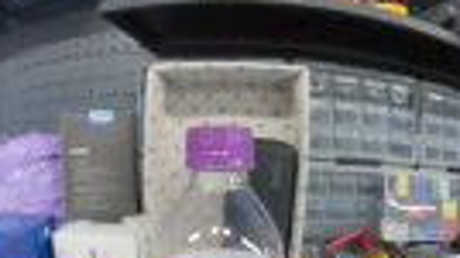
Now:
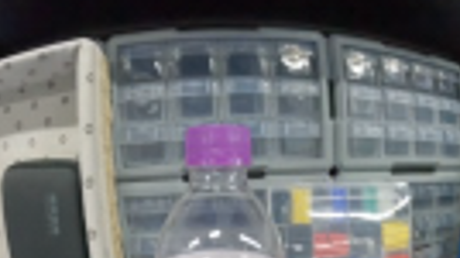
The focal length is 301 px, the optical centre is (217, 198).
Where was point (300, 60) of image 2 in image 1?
[403, 95]
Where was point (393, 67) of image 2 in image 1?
[452, 103]
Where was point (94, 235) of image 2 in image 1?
[304, 191]
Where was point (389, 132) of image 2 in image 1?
[447, 145]
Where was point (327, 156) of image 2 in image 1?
[413, 157]
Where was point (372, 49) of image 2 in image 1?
[442, 91]
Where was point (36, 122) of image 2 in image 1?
[238, 109]
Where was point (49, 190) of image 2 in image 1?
[277, 160]
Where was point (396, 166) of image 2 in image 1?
[449, 168]
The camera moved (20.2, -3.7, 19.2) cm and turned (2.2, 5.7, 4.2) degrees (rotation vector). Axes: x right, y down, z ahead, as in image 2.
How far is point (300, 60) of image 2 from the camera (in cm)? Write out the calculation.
In image 1: (403, 95)
Lens distortion: too large to triangulate
Depth by eye: about 34.3 cm
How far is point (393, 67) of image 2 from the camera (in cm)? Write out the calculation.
In image 1: (452, 103)
Lens distortion: too large to triangulate
Depth by eye: about 34.6 cm
